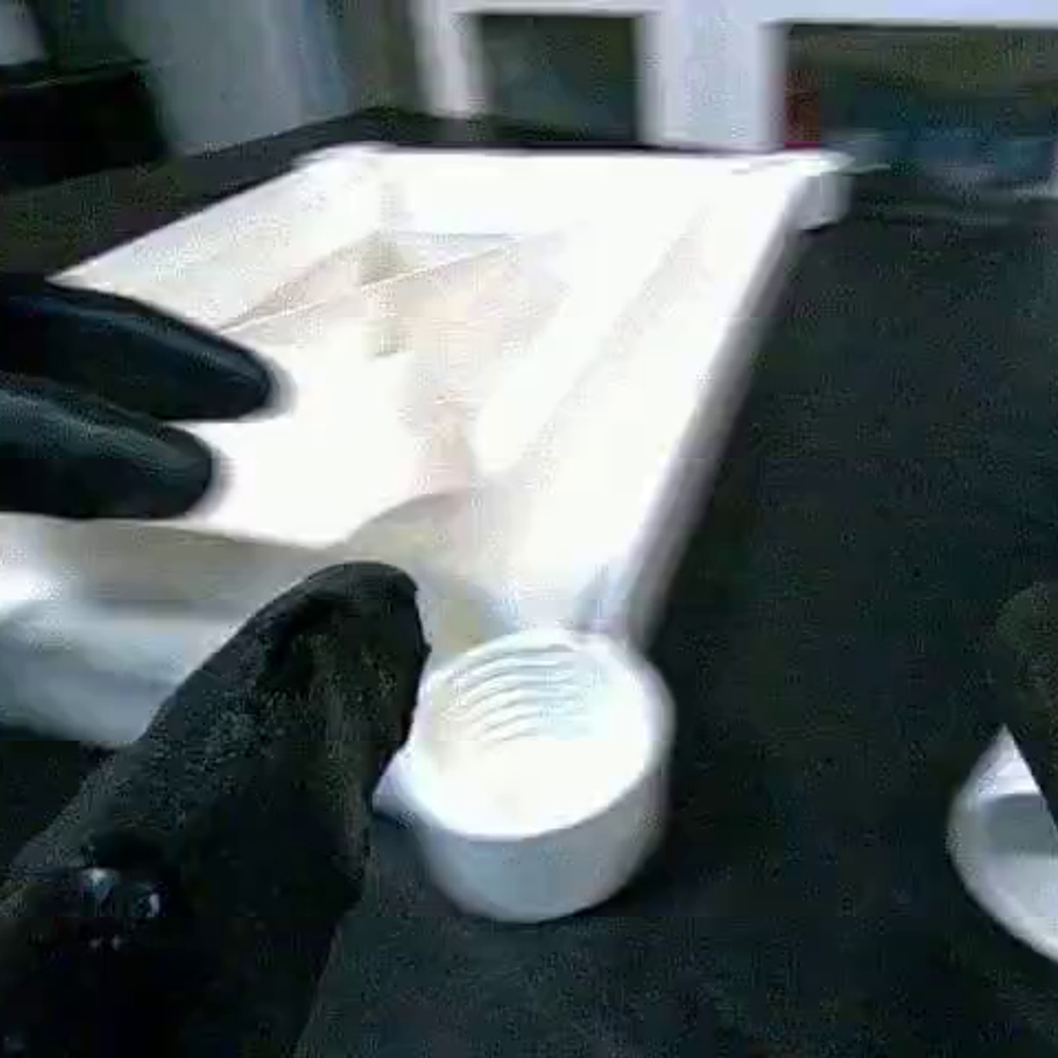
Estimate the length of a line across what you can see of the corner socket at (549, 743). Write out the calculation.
Real size ~ 7.7 cm
Opposite edges: (475, 912), (597, 636)
Size in pixels = sqrt((597 - 475)**2 + (912 - 636)**2) = 302 px
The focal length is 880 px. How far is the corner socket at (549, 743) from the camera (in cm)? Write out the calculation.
Depth = focal length * real size / size in pixels = 880 * 7.7 / 302 = 22.4 cm
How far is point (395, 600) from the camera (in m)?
0.094
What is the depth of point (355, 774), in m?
0.082
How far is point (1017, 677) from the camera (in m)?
0.090
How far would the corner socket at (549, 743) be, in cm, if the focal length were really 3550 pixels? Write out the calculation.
Depth = focal length * real size / size in pixels = 3550 * 7.7 / 302 = 90.5 cm
